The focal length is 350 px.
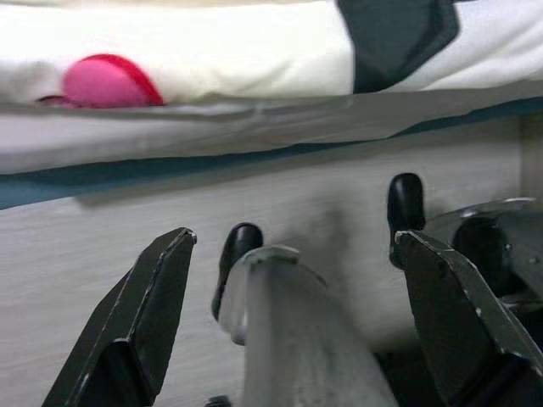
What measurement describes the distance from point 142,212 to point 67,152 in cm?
40.4

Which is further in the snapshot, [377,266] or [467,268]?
[377,266]

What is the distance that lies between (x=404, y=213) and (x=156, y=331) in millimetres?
625

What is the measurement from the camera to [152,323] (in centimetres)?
7.5

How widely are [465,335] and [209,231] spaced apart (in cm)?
59.8

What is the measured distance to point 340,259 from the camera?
695mm

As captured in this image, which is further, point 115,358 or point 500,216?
point 500,216

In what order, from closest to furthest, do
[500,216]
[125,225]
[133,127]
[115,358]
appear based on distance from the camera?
[115,358] < [133,127] < [500,216] < [125,225]

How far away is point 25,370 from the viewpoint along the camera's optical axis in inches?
25.25

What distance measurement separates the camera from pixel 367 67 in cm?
18.1

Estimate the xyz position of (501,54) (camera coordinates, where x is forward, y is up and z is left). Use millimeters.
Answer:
(202, 88, -133)

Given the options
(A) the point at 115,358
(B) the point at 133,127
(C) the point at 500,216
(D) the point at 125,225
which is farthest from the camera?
(D) the point at 125,225

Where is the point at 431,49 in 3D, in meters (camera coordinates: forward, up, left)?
(0.185, 0.083, -0.084)

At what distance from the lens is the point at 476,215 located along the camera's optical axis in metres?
0.388

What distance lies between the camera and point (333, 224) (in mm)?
681

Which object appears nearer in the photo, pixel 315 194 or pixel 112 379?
pixel 112 379

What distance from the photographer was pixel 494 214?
375 millimetres

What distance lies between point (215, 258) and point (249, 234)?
0.083m

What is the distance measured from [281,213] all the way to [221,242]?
12.6 cm

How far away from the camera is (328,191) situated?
67.0cm

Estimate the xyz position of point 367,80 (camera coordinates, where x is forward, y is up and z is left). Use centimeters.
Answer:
(18.7, 6.7, -5.0)

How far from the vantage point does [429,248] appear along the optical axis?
0.304 ft
